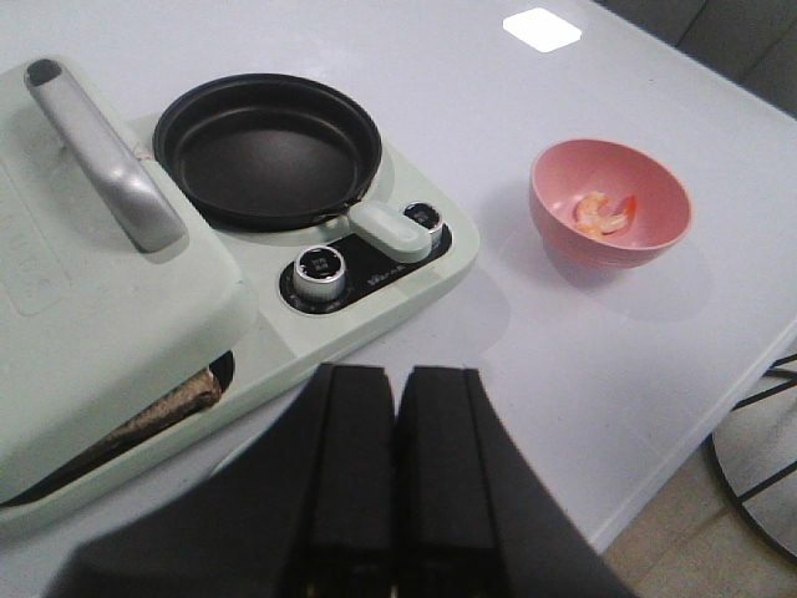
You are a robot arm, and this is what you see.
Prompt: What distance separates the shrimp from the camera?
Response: 54.8 cm

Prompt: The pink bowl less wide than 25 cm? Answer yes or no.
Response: yes

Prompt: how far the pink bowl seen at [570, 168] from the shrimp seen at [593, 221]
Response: 5.2 cm

